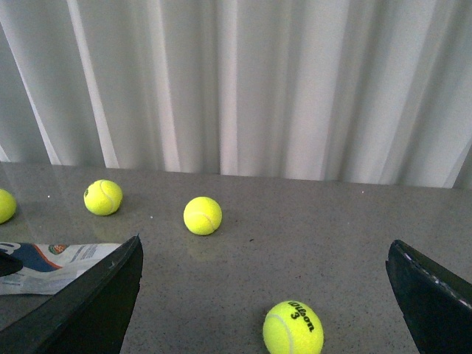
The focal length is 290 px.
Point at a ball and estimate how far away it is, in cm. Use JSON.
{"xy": [292, 330], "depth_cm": 31.0}
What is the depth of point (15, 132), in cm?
72.4
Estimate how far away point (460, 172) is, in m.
0.689
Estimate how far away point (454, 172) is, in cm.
67.6
